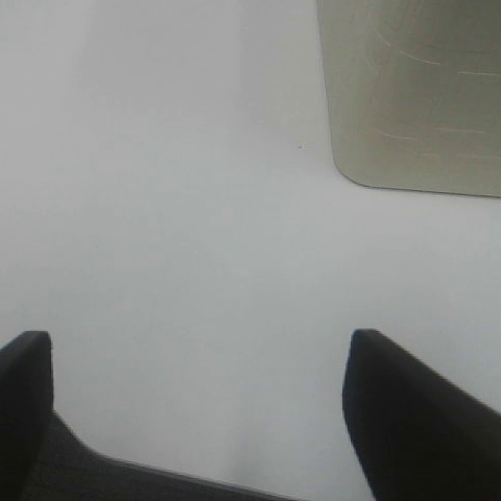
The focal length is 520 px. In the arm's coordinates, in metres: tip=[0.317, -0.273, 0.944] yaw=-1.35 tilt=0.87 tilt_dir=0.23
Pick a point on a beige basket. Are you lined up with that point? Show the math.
Beige basket: at (428, 95)
Where the gripper would land if it went straight down: (191, 463)
Error right in the picture ≈ 0.146 m
Error up in the picture ≈ 0.203 m
Picture right, in the arm's axes = (cos(yaw), sin(yaw)) = (cos(-1.35), sin(-1.35)) = (0.219, -0.976)
Picture up, in the arm's axes = (-sin(yaw), cos(yaw)) = (0.976, 0.219)
Move = error right * picture right + error up * picture up = 0.146 * (0.219, -0.976) + 0.203 * (0.976, 0.219) = (0.230, -0.098) m
New position = tip + move = (0.317, -0.273) + (0.230, -0.098) = (0.547, -0.371) m
Length of the move = sqrt(0.230^2 + (-0.098)^2) = 0.250 m
Lined up (within 0.02 m)? 0.250 >= 0.02, so no
